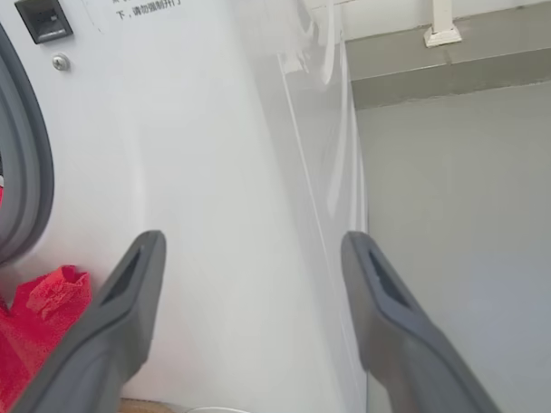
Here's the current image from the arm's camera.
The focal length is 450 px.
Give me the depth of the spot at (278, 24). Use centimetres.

21.1

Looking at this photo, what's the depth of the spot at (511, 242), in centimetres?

62.9

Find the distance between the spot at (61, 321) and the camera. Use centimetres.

31.9

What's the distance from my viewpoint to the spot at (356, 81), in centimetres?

95.2

